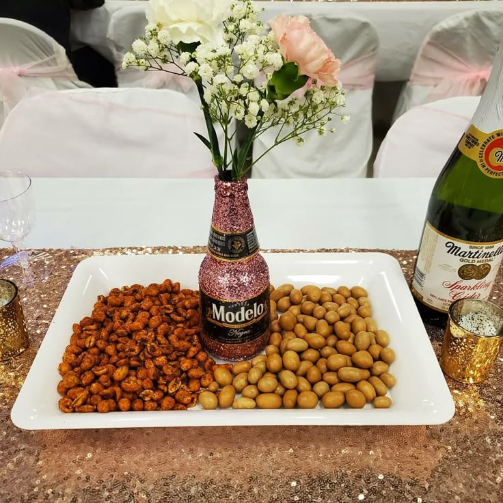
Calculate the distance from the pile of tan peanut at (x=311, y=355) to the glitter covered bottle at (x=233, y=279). About 11.3 centimetres
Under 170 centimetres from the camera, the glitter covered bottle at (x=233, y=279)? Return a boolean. True
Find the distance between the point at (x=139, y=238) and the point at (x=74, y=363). About 27.6 centimetres
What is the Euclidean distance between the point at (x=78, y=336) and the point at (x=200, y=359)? About 12.7 centimetres
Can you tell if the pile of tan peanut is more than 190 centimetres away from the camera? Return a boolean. False
